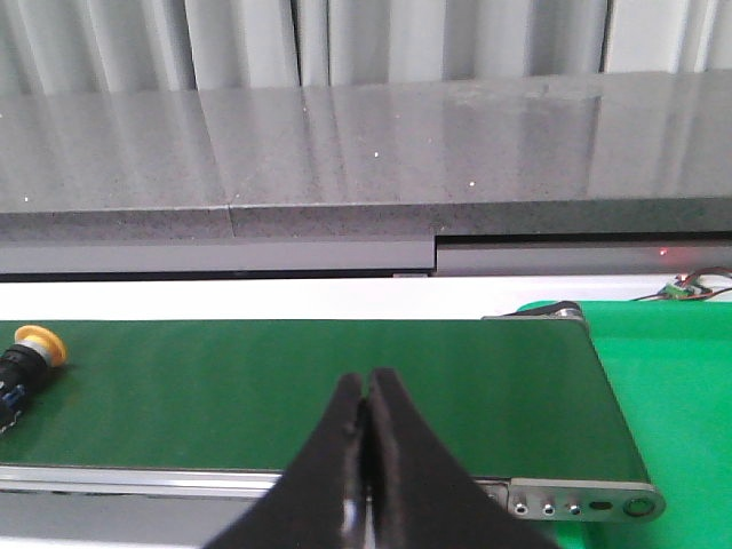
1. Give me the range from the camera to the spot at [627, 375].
46 centimeters
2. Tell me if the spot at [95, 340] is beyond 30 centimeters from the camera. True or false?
true
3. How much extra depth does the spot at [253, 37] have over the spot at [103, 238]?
43 centimeters
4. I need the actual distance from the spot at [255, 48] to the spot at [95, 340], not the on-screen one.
78 centimeters
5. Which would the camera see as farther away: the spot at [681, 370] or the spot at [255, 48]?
the spot at [255, 48]
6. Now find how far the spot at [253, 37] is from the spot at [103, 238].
59 centimeters
